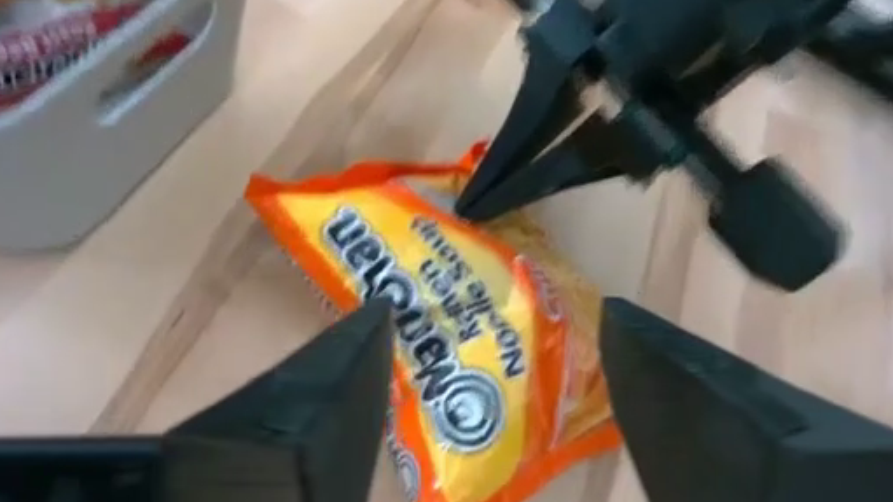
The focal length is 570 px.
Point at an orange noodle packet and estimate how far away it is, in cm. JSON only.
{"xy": [498, 411], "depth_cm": 18.2}
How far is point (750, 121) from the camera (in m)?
0.368
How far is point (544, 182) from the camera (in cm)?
23.5
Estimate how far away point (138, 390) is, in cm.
18.7
